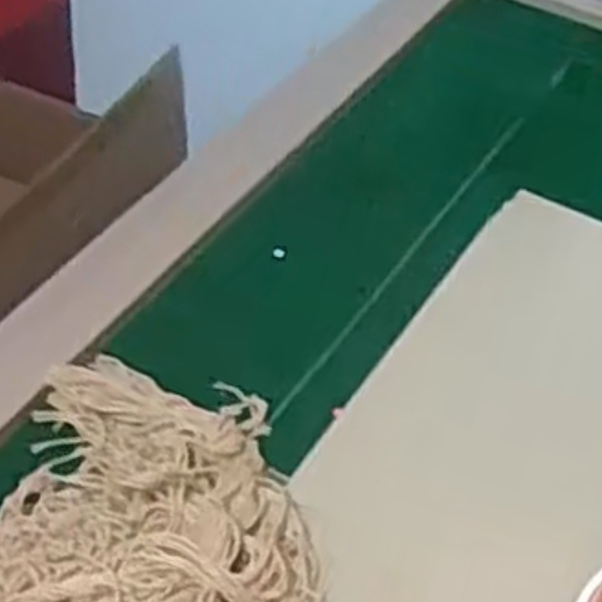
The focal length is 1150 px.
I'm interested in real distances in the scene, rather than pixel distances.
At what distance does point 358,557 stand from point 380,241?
0.28 m

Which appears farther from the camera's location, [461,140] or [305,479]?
[461,140]

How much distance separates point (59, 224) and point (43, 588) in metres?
0.49

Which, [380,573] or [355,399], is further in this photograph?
[355,399]

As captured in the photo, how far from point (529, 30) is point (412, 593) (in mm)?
508

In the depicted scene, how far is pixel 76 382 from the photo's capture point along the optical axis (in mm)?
609

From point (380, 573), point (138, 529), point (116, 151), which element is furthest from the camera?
point (116, 151)

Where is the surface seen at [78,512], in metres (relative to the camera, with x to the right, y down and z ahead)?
(-0.104, 0.099, 0.526)

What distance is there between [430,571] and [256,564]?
0.10 metres

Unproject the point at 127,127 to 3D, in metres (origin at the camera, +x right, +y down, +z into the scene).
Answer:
(-0.145, -0.145, 0.972)

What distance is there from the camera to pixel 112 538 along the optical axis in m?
0.50

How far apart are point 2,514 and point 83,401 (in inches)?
3.25

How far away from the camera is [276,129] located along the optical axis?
81.5cm

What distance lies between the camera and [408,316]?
2.230ft

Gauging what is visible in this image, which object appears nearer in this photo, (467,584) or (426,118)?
(467,584)

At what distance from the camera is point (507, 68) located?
2.891ft

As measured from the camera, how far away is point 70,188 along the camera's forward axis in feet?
3.05

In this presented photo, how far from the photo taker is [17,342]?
2.072ft

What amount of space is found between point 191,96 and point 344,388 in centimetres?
79.8

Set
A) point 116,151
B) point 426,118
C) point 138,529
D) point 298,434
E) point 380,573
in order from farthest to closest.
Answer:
point 116,151, point 426,118, point 298,434, point 380,573, point 138,529

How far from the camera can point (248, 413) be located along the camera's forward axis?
2.025 ft

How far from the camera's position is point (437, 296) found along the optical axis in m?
0.69

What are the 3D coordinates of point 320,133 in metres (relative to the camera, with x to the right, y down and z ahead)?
(0.013, -0.116, 0.812)
